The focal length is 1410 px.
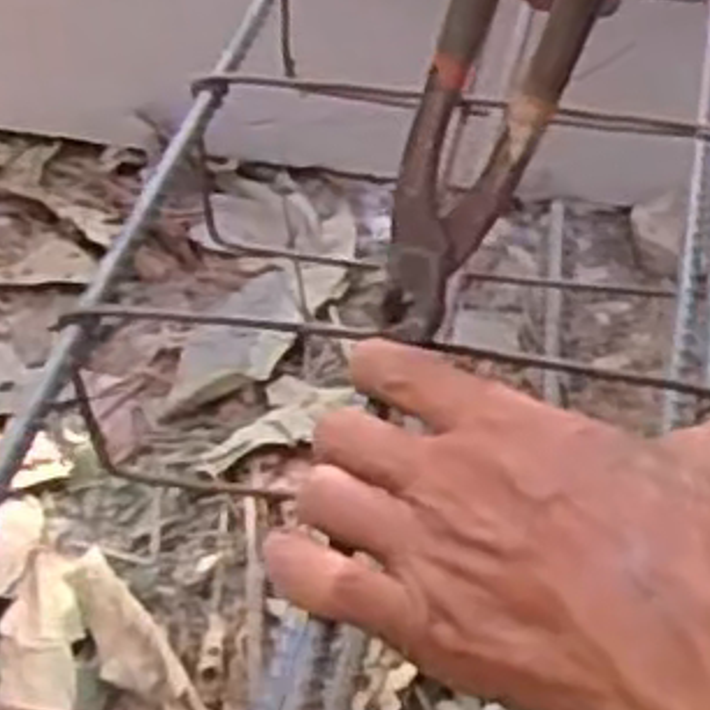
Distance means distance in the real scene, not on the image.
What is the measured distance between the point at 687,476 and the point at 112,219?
2.021ft

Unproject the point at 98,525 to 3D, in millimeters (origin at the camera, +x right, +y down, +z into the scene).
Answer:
(-140, 93, 785)

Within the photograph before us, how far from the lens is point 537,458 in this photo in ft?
1.34

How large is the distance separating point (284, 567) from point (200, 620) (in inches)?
12.50

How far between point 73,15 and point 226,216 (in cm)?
16.7

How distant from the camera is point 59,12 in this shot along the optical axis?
3.016 ft

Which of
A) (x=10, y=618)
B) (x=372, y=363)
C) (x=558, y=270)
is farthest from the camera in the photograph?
(x=558, y=270)

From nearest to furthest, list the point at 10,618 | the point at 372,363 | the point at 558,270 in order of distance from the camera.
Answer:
1. the point at 372,363
2. the point at 10,618
3. the point at 558,270

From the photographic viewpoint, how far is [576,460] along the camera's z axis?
40.7 cm

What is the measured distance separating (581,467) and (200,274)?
551 millimetres

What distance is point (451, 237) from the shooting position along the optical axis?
0.47 meters

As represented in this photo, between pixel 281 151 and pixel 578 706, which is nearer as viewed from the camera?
pixel 578 706

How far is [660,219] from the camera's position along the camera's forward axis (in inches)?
36.04

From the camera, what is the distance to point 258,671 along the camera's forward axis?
0.71m

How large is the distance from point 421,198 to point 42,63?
553 millimetres

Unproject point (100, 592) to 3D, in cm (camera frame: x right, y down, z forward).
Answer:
(-12.7, 11.9, 72.3)

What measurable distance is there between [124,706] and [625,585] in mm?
379

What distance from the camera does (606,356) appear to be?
853 millimetres

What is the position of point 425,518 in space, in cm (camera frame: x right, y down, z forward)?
(2.1, 4.8, 42.0)

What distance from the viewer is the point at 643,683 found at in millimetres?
367

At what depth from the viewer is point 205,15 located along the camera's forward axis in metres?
0.91

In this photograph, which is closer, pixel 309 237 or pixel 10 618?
pixel 10 618

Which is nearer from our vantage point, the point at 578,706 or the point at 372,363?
the point at 578,706
